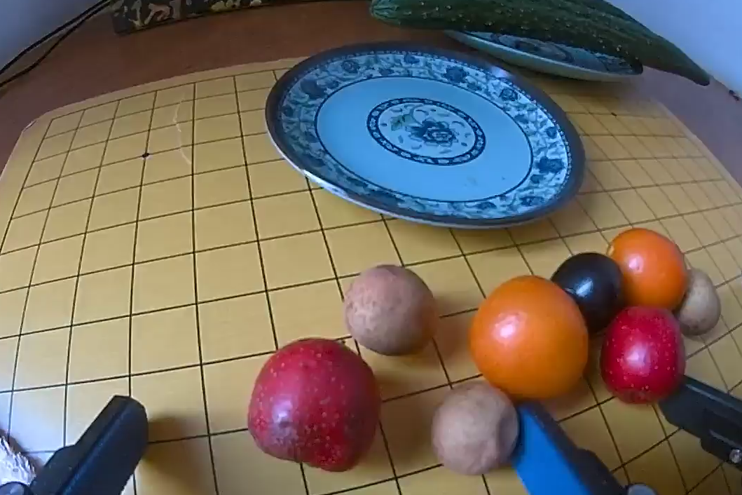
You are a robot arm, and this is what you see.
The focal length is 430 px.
- Which is at less depth: the small red apple @ (x=642, y=354) or the yellow grid board?
- the small red apple
- the large red apple @ (x=313, y=414) how wide
- 3.0 cm
- Depth reading at the dark plum?
- 11.2 cm
- which one closer to camera, the empty blue-patterned plate or the large red apple @ (x=313, y=414)?
- the large red apple
